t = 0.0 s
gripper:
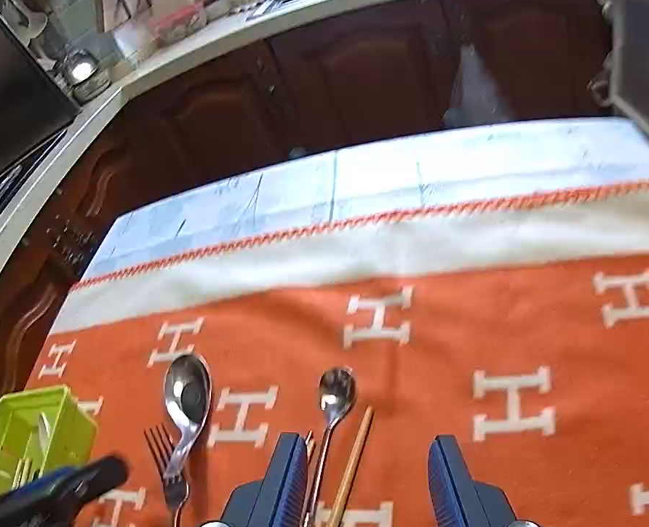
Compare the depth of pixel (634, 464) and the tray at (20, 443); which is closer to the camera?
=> pixel (634, 464)
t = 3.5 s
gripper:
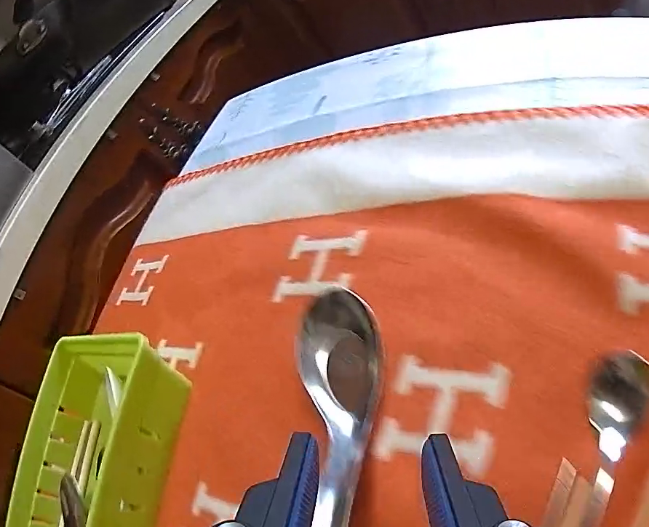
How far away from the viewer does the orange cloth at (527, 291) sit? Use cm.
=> 17.2 centimeters
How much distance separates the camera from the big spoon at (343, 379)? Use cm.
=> 18.8 centimeters
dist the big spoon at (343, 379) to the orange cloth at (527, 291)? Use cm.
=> 8.7 centimeters
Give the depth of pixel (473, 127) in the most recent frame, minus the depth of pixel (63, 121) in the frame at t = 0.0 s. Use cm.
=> -62.6 centimeters
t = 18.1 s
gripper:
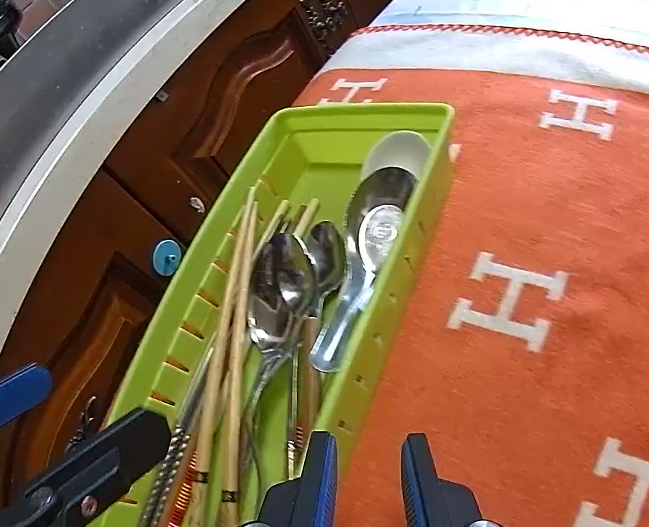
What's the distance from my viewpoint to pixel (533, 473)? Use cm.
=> 15.2 centimeters
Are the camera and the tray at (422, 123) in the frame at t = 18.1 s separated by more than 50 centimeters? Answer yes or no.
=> no
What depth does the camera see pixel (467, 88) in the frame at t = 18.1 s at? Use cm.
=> 29.8 centimeters
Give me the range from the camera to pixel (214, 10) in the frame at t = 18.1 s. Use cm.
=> 41.5 centimeters
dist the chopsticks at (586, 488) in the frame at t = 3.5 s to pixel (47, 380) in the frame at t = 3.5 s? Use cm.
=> 31.8 centimeters
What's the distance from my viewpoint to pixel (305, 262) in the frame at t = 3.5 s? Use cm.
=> 25.0 centimeters
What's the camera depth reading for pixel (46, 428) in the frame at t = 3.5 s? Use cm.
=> 25.2 centimeters
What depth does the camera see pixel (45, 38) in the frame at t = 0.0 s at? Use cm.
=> 91.7 centimeters
